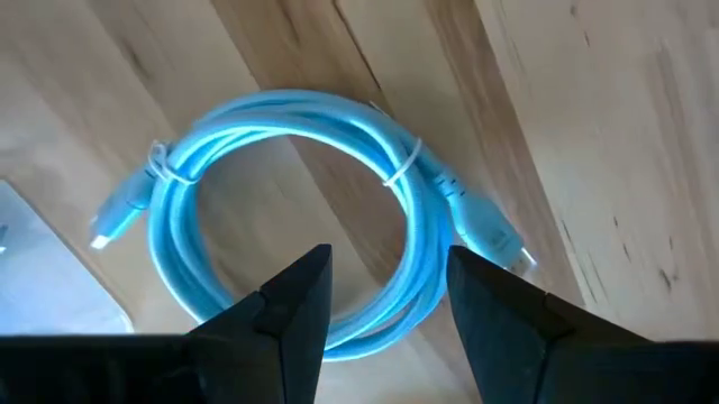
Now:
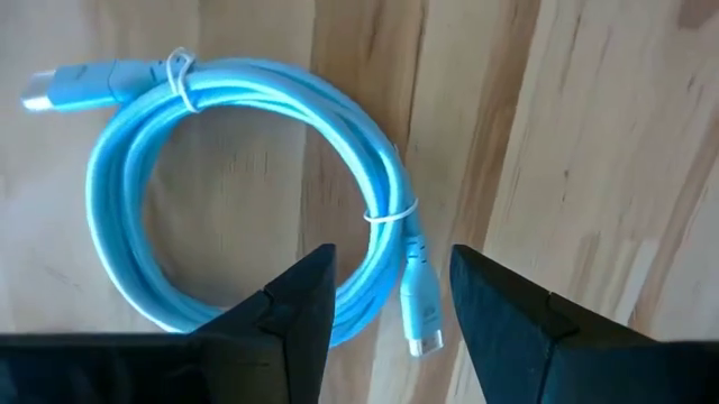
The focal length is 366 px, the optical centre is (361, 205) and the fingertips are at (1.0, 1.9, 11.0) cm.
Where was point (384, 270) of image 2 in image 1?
[427, 224]
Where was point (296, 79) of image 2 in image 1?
[249, 105]
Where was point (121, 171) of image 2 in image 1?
[179, 254]
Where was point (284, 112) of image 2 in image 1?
[255, 139]
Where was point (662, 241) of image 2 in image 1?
out of view
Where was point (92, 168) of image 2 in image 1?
[158, 263]
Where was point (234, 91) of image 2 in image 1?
[207, 148]
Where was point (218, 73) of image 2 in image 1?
[186, 142]
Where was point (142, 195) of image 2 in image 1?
[207, 263]
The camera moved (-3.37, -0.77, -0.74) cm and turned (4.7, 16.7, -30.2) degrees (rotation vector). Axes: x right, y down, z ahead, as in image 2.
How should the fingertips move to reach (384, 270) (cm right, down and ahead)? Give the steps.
Same point in image 1: (427, 224)
Lens distortion: small
Corrected for the turn = (427, 224) rotated by (-4.7, -16.7, 30.2) degrees = (298, 256)
Disparity in x = 298 - 384 = -86 px
Pixels from centre = 298 - 361 = -63 px
Depth = (focal length * move right - pixels from centre * move ahead) / disparity = (366 * (-3.37) - (-63) * (-0.74)) / (-86) = (-1233.42 - 46.62) / (-86) = -1280.04 / (-86) = 14.9 cm
Right of the camera = (x - centre x) * depth / focal length = (384 - 361) * 14.9 / 366 = 0.9 cm
Down from the camera = (y - centre y) * depth / focal length = (270 - 205) * 14.9 / 366 = 2.6 cm
From the fingertips = (right, down, depth) - fingertips = (0.9, 2.6, 14.9) - (1.0, 1.9, 11.0) = (-0.1, 0.7, 3.9) cm
Would closing now pinch that exact spot? no
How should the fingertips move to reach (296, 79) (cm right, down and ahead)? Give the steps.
Same point in image 1: (249, 105)
Lens distortion: small
Corrected for the turn = (249, 105) rotated by (-4.7, -16.7, 30.2) degrees = (196, 51)
Disparity in x = 196 - 296 = -100 px
Pixels from centre = 196 - 361 = -165 px
Depth = (focal length * move right - pixels from centre * move ahead) / disparity = (366 * (-3.37) - (-165) * (-0.74)) / (-100) = (-1233.42 - 122.1) / (-100) = -1355.52 / (-100) = 13.6 cm
Right of the camera = (x - centre x) * depth / focal length = (296 - 361) * 13.6 / 366 = -2.4 cm
Down from the camera = (y - centre y) * depth / focal length = (79 - 205) * 13.6 / 366 = -4.7 cm
From the fingertips = (right, down, depth) - fingertips = (-2.4, -4.7, 13.6) - (1.0, 1.9, 11.0) = (-3.4, -6.6, 2.6) cm
Would closing now pinch that exact spot? no
